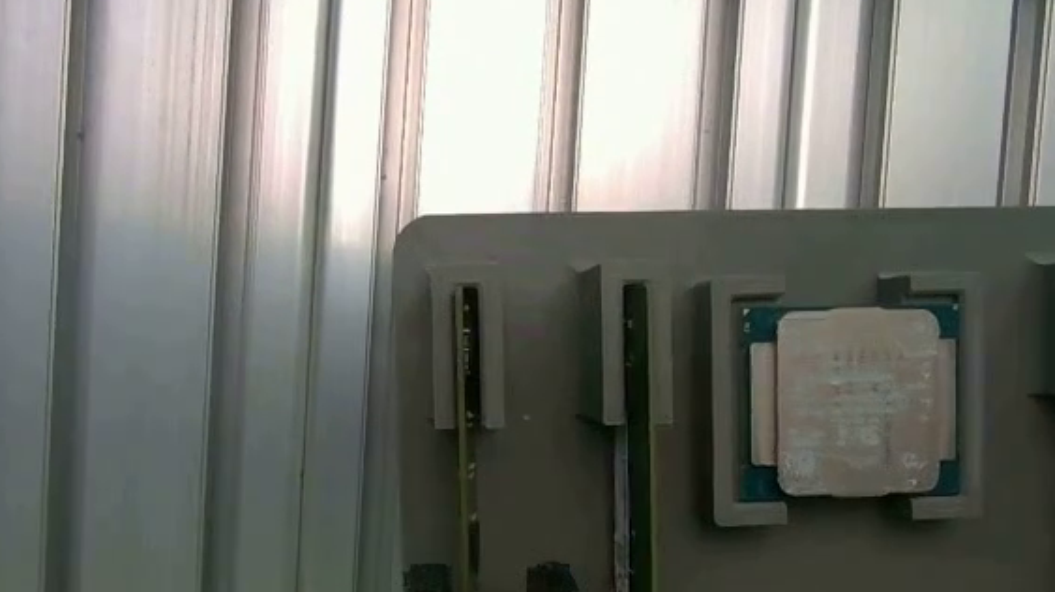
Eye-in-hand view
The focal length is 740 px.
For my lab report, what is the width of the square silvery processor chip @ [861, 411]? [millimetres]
40 mm.

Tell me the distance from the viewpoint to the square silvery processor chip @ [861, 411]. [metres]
0.169 m.

